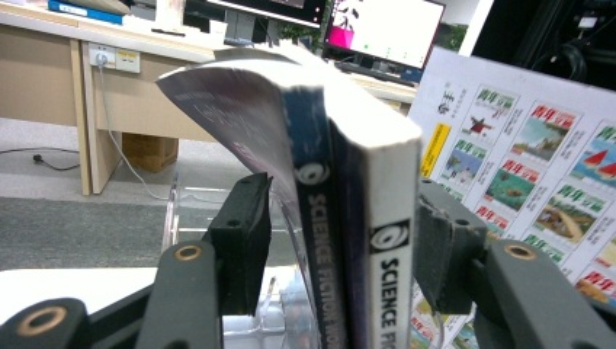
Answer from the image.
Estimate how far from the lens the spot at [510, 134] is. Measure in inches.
7.9 inches.

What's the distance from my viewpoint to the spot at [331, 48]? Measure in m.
1.773 metres.

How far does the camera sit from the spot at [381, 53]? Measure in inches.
70.3 inches.

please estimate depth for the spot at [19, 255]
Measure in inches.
41.8 inches.

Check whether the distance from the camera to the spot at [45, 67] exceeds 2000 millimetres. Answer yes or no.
No.

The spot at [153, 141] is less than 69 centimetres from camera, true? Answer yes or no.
No.

